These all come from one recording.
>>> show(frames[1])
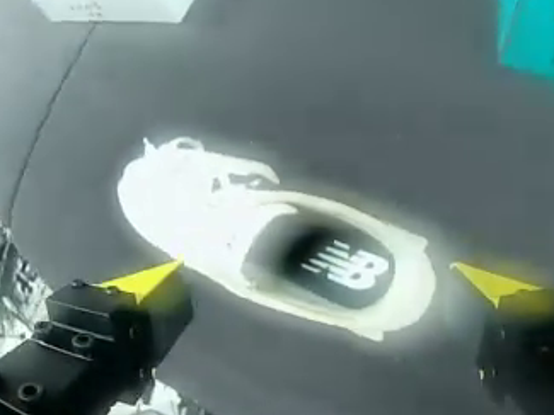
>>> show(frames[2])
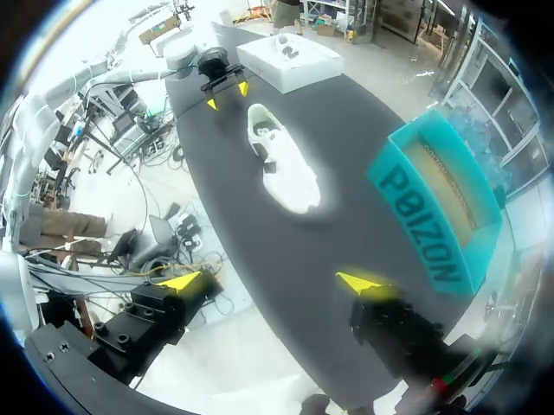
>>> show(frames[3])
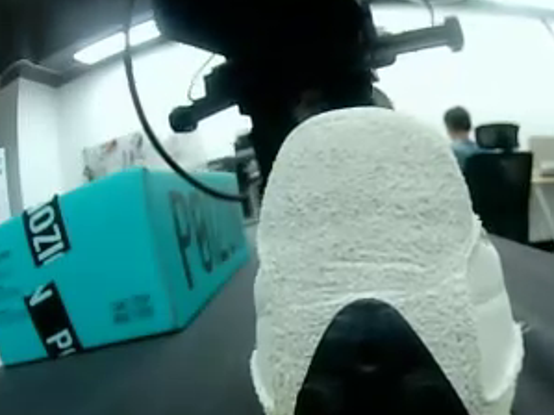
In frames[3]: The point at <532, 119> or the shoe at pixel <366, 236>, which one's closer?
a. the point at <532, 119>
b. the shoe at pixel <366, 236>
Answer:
b. the shoe at pixel <366, 236>
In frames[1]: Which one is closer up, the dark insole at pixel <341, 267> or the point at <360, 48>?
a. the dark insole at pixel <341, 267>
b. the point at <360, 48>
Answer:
a. the dark insole at pixel <341, 267>
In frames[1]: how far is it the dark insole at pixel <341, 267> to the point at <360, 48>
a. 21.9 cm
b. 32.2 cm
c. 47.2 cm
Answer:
a. 21.9 cm
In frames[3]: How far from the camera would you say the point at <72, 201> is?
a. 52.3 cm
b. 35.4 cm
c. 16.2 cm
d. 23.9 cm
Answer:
b. 35.4 cm
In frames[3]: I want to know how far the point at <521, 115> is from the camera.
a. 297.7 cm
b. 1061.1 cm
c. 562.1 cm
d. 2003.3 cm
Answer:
a. 297.7 cm
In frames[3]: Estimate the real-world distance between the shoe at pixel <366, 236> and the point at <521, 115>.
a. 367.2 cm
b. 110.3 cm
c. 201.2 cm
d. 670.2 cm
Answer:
a. 367.2 cm
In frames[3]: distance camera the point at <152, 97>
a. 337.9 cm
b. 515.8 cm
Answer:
a. 337.9 cm
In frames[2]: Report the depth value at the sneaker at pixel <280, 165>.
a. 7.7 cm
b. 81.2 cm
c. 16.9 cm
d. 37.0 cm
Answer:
d. 37.0 cm
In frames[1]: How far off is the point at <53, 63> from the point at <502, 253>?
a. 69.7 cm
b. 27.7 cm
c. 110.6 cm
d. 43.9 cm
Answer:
a. 69.7 cm
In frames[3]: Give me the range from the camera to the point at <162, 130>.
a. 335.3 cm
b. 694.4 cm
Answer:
a. 335.3 cm
